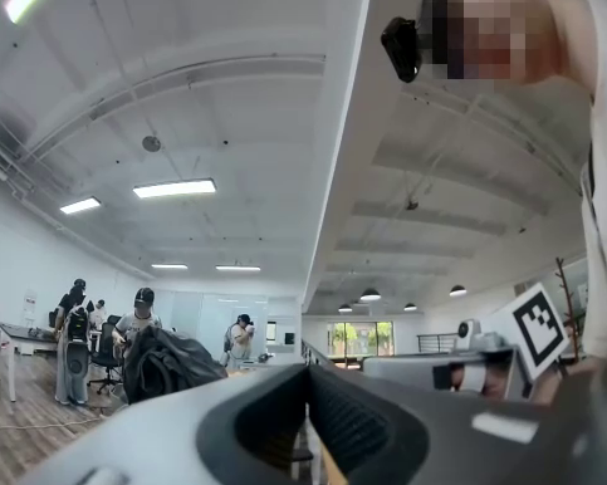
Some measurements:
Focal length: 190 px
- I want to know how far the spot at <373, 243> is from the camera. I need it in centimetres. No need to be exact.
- 521cm or so.
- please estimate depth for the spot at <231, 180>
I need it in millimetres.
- Looks like 3368mm.
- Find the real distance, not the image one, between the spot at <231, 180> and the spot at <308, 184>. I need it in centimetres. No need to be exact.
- I'd say 141cm.
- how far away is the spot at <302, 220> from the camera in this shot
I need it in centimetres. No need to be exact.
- Close to 460cm.
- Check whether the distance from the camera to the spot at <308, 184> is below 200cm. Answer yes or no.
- no
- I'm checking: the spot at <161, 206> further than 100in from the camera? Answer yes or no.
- yes
